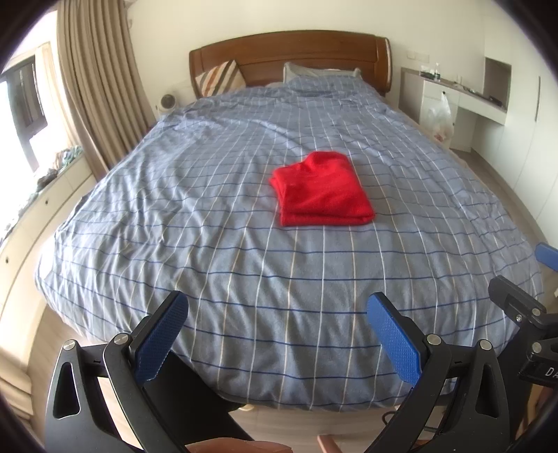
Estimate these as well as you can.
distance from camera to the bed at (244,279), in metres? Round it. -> Depth: 0.33 m.
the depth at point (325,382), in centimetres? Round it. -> About 25 cm from the camera.
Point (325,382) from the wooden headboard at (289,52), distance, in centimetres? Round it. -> Just about 202 cm.
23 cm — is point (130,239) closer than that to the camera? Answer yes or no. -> no
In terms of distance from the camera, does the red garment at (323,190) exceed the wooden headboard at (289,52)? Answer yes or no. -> no
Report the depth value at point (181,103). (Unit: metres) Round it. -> Maybe 1.82 m.
